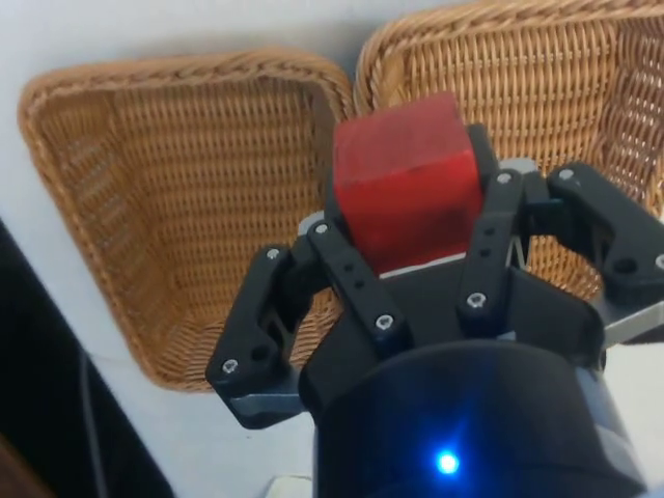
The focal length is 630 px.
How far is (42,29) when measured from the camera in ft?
1.286

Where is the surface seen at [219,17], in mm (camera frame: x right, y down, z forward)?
(-69, -147, 385)

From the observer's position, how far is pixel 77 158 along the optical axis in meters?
0.406

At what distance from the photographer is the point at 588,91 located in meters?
0.406

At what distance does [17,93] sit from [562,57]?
353mm

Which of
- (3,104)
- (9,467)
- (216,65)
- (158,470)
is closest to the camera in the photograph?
(216,65)

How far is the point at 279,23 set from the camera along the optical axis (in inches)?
15.21

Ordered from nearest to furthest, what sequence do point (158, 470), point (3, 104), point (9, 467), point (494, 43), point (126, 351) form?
point (494, 43) < point (3, 104) < point (126, 351) < point (158, 470) < point (9, 467)

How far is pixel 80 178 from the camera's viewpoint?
411 mm

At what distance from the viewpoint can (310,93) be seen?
41.0 cm

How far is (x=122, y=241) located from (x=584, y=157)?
33.3 centimetres

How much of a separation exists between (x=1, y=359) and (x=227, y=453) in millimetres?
419

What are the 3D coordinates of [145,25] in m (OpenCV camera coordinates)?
(-0.115, -0.144, 0.389)

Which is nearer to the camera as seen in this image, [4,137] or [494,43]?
[494,43]

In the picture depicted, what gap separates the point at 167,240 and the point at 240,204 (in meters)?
0.070

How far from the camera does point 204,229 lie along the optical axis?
0.492m

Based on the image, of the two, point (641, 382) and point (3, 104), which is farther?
point (641, 382)

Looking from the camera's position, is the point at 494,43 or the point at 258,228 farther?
the point at 258,228

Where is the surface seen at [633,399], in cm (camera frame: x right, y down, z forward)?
(30.3, 14.1, 64.4)

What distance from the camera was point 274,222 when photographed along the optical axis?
48.6 cm

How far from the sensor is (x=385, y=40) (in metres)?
0.330

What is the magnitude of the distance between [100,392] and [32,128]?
373mm

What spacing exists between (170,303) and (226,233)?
0.089 m
